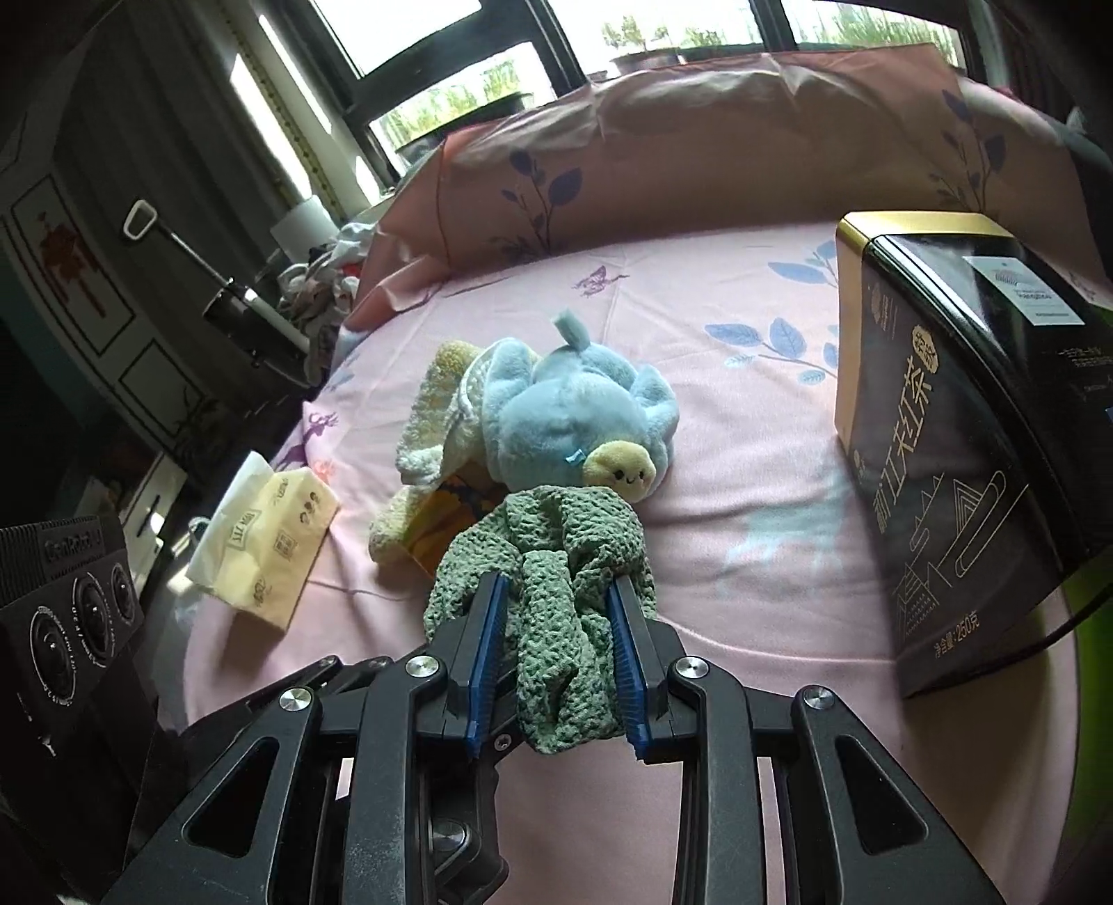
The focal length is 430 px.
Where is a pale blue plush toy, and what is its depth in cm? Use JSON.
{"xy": [574, 419], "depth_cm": 16.4}
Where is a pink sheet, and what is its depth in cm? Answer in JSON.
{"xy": [755, 523], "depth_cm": 18.9}
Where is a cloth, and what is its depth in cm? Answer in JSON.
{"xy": [562, 557], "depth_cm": 11.9}
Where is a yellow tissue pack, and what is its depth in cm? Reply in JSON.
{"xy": [264, 535], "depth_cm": 25.9}
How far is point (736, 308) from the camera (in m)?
0.29
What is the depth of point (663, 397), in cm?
20.3
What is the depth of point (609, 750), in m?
0.15
